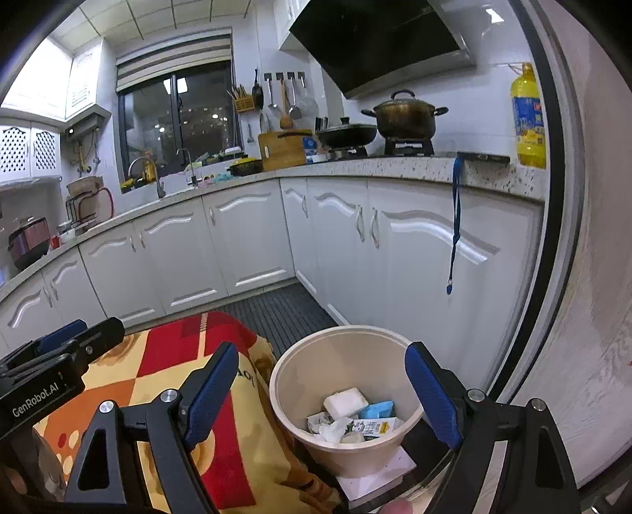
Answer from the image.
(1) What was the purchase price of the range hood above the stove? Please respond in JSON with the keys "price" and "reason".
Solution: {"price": null, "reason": "The purchase price cannot be determined from the photo."}
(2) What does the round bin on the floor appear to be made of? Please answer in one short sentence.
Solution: It appears to be made of plastic.
(3) Distance between the blue packet at (378, 409) and pixel (497, 332) please
Use millimetres.
Solution: 309 millimetres
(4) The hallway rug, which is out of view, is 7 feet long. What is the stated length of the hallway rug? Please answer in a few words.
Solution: 7 feet.
(5) Pixel (198, 330) and pixel (497, 332): which of them is farther from the lens?
Solution: pixel (198, 330)
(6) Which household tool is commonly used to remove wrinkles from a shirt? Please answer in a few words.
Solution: A clothes iron.
(7) Is the blue packet at (378, 409) less than 700 millimetres away from where the picture was taken? Reply YES or NO.
Solution: YES
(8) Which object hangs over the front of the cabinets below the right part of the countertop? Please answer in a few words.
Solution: A blue strap.
